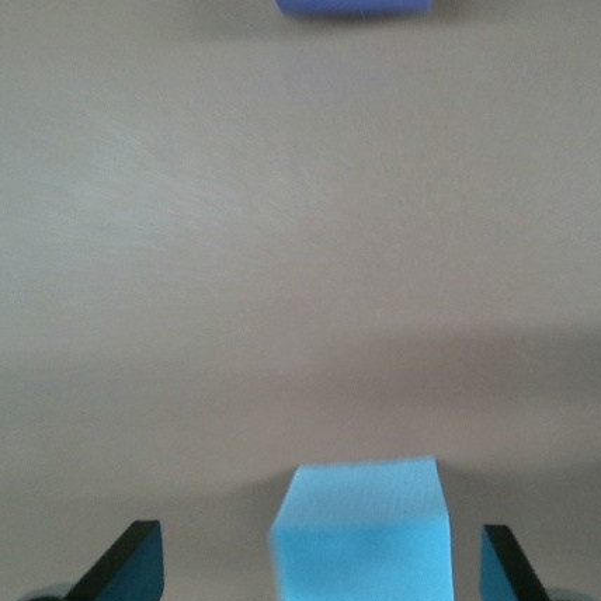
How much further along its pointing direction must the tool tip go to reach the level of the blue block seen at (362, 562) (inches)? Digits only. 0.2
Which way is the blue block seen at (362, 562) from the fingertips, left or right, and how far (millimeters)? right 11
